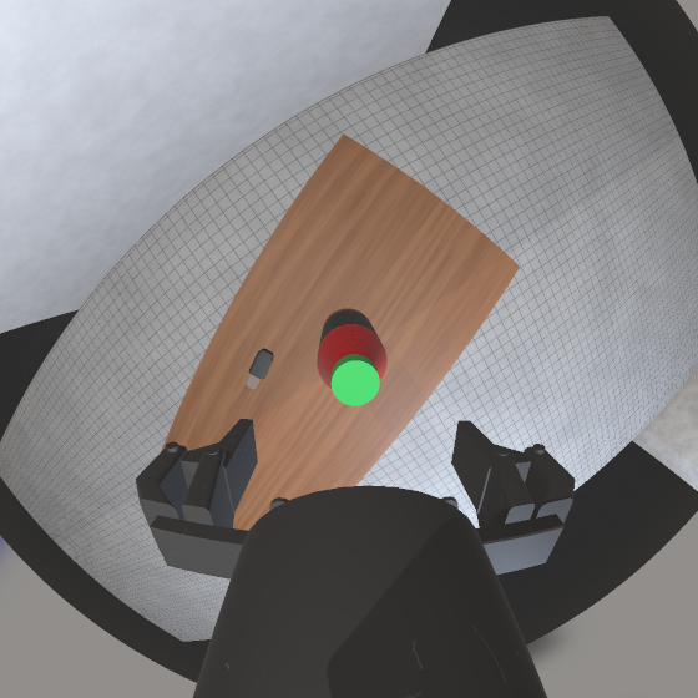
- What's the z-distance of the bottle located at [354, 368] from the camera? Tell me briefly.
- Estimated at 7.7 inches.
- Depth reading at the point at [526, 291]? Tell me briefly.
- Close to 13.1 inches.
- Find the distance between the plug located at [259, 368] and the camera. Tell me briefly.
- Roughly 13.0 inches from the viewpoint.
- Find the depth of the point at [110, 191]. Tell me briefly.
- Close to 21.6 inches.
